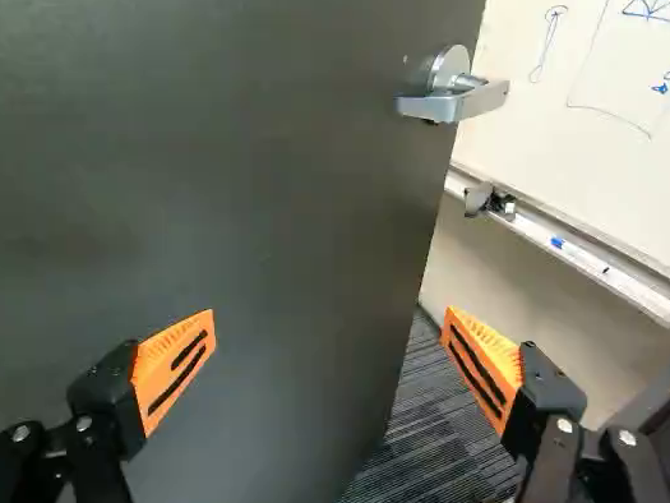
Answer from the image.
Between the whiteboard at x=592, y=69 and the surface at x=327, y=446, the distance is 91 cm.
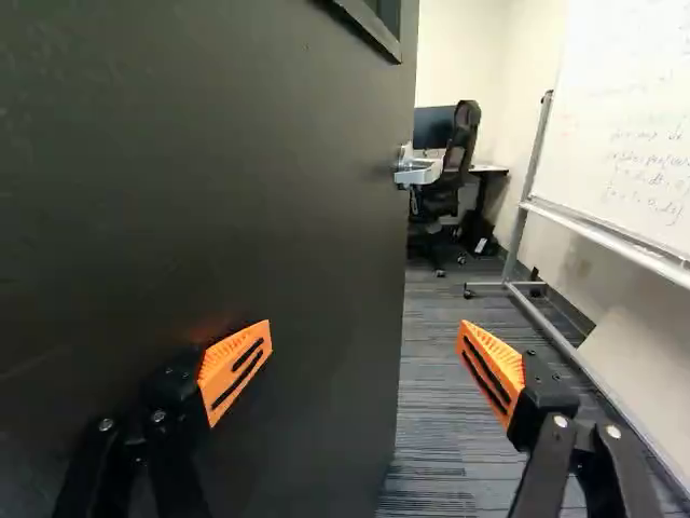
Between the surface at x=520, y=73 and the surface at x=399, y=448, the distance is 283 cm.
